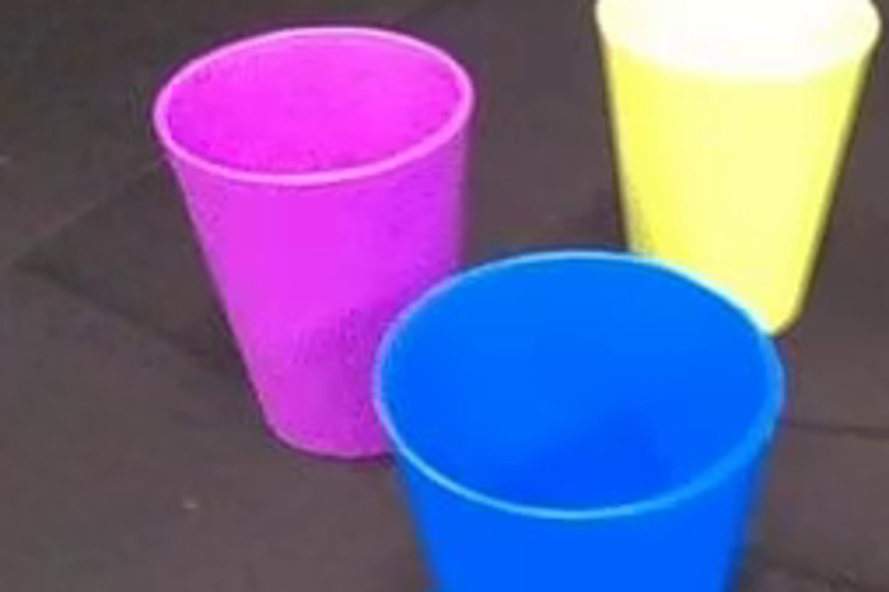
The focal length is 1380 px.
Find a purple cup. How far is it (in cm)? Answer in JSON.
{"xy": [313, 218], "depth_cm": 26.5}
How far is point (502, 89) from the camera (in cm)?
45.5
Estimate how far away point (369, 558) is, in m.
0.30
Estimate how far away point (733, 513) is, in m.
0.21
